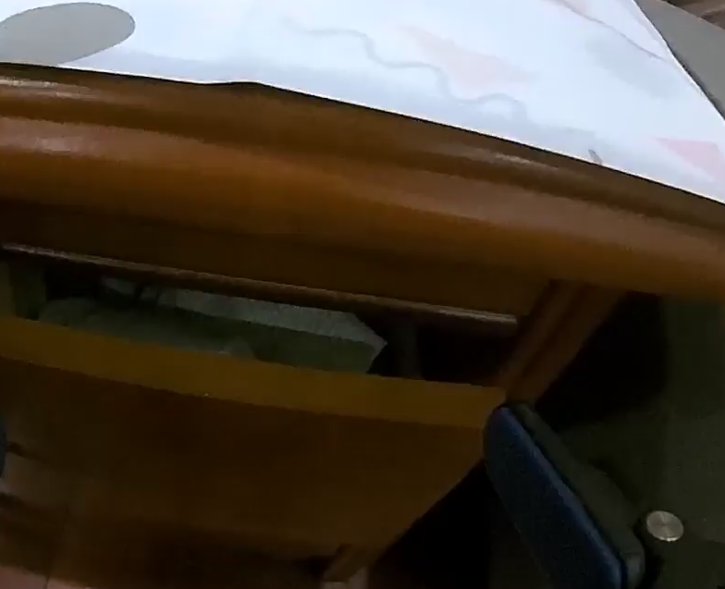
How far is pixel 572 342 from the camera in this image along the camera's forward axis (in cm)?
19.0

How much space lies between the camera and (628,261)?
0.112m

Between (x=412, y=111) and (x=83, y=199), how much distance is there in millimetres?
62

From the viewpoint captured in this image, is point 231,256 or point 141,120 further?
point 231,256

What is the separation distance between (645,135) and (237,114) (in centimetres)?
8.6

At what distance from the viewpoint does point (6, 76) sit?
0.086 meters

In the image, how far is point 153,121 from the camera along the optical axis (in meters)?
0.093

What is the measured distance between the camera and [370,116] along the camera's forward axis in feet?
0.308

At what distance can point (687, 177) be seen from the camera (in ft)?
0.343

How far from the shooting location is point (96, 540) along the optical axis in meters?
0.456

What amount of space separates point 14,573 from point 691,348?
1.805ft

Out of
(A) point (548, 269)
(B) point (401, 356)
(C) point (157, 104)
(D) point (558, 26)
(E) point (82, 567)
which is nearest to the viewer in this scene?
(C) point (157, 104)

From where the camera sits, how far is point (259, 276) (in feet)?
0.535

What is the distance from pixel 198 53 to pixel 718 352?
0.254m

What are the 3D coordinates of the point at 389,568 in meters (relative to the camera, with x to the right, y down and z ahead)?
(0.035, 0.255, 0.496)

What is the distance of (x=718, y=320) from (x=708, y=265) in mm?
153

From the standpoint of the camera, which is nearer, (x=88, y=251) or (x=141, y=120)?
(x=141, y=120)

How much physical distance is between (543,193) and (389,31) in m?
0.048

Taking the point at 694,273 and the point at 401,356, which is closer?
the point at 694,273

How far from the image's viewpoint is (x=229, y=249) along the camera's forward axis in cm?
15.3

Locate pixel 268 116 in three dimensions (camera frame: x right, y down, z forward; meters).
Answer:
(-0.015, -0.030, 0.093)

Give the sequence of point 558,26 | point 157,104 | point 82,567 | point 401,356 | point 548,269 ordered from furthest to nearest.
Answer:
point 82,567, point 401,356, point 558,26, point 548,269, point 157,104

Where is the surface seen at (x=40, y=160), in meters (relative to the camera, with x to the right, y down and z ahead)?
(-0.059, -0.024, 0.091)
